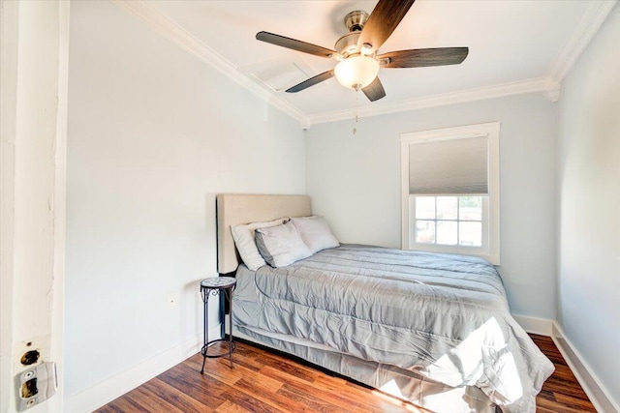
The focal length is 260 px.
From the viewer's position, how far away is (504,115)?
110 inches

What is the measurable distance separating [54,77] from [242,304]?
2.11m

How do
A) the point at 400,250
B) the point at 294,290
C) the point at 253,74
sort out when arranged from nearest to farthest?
the point at 294,290 → the point at 253,74 → the point at 400,250

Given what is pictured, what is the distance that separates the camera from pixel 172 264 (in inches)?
80.5

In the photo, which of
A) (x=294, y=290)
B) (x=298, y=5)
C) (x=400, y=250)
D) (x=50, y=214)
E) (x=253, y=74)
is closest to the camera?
(x=50, y=214)

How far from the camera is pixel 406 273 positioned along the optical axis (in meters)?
2.14

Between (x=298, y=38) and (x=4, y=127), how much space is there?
6.71 feet

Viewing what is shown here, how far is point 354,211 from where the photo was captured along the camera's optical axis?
3578 millimetres

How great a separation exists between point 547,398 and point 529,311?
1.17 metres

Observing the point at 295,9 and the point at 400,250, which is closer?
the point at 295,9

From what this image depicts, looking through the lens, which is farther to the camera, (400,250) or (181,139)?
(400,250)

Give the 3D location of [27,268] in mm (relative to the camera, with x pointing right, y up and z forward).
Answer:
(-459, -101, 427)

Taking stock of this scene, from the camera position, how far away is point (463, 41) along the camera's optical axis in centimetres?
206

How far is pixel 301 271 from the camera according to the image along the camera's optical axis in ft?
7.20

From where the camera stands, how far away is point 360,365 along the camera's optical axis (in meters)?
1.83

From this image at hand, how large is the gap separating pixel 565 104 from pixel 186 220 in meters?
3.45

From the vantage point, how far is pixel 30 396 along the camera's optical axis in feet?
1.43

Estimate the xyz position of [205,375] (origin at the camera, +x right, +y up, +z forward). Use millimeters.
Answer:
(-760, -1237, 1916)

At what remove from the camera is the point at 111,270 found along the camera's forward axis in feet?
5.49

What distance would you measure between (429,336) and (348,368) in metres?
0.65

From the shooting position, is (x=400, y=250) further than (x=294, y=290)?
Yes

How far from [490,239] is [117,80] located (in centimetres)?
359

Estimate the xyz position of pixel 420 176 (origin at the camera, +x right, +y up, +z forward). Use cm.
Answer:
(135, 36, 319)
